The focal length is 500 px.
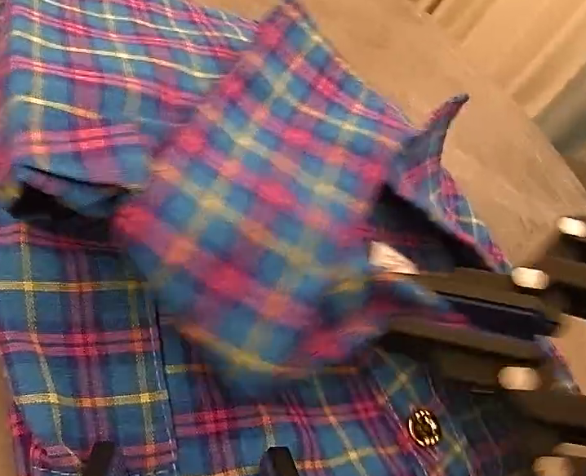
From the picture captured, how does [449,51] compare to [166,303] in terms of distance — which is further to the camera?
[449,51]

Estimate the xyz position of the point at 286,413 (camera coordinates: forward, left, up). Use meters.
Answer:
(0.144, 0.001, -0.052)

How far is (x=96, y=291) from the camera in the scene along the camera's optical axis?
12.8 cm

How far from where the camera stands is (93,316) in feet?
0.408

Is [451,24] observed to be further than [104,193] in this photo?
Yes

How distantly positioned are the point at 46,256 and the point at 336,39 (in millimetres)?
379

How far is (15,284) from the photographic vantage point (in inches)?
4.56

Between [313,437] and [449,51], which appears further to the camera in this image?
[449,51]

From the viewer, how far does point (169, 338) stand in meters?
0.134

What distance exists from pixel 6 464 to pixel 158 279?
0.201ft

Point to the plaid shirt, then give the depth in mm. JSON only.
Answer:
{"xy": [113, 313], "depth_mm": 128}

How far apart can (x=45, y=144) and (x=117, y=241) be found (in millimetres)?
33

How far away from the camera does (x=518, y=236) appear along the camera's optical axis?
37.6cm

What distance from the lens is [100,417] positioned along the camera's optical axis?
0.112 m

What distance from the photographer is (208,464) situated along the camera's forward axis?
121mm

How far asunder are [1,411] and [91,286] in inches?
1.65

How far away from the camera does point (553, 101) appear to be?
5.345 ft

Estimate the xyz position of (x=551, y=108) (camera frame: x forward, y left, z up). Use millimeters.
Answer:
(1640, -958, 503)
